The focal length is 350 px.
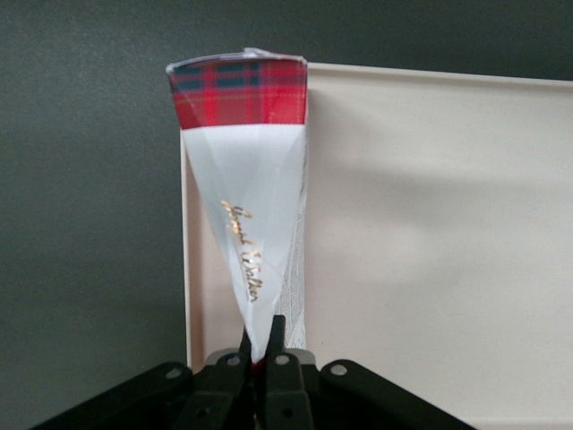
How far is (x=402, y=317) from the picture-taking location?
0.840 feet

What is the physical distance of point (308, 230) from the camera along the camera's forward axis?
0.771ft

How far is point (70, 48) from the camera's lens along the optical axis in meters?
0.199

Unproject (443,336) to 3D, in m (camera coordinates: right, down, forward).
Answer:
(0.117, 0.089, 0.262)

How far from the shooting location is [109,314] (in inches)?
9.45

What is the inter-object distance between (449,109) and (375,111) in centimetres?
4.9

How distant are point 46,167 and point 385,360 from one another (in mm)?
268

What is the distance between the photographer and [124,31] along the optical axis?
19.9 centimetres

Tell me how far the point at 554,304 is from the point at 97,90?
13.77 inches

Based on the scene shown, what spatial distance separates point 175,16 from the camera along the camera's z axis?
199mm

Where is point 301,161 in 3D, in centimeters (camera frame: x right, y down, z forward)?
(0.4, -2.0, 11.7)

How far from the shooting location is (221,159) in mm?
115

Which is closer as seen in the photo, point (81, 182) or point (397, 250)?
point (81, 182)

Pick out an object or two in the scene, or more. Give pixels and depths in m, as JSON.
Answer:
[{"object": "cream-white tray", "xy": [430, 225], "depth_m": 0.240}, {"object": "red cookie box", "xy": [243, 206], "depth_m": 0.117}]

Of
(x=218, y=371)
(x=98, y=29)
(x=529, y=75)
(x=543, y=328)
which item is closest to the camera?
(x=218, y=371)

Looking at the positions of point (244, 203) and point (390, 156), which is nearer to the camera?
point (244, 203)

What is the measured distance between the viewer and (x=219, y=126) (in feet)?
0.374

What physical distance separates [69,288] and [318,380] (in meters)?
0.199
